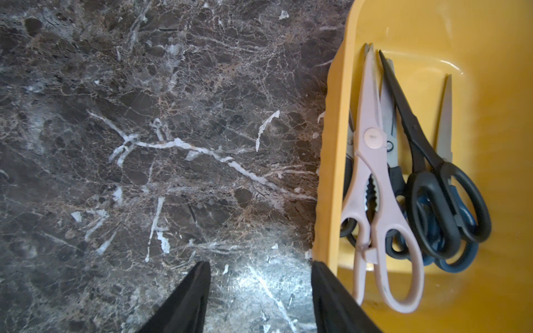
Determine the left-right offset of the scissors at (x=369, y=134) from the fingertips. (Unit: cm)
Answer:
Right 8.9 centimeters
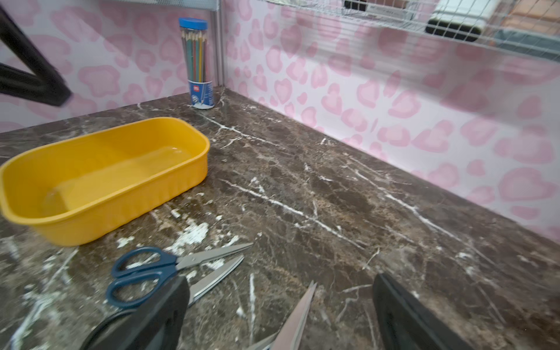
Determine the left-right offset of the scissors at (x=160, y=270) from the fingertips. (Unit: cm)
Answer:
Left 14.5 centimeters
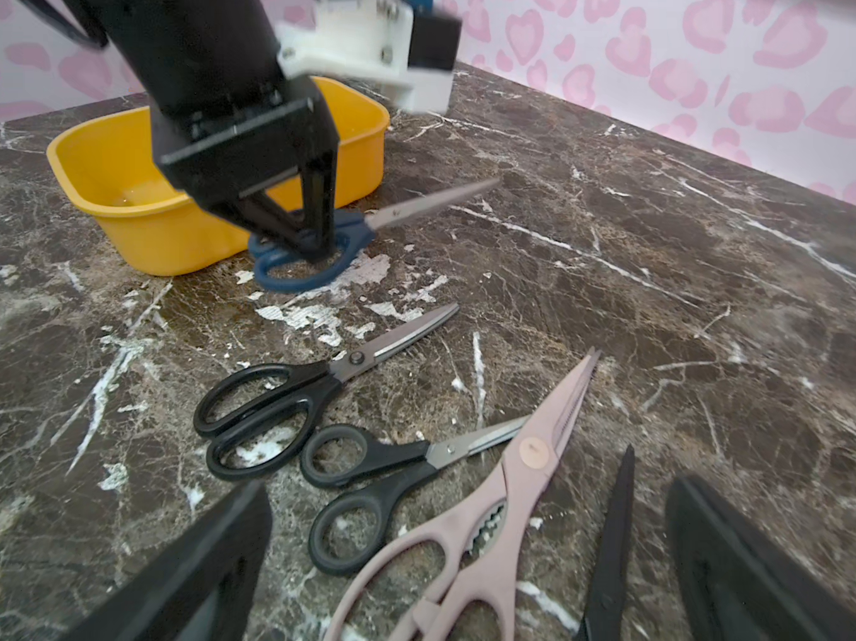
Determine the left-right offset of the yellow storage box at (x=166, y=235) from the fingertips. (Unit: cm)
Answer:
Left 20.1 centimeters
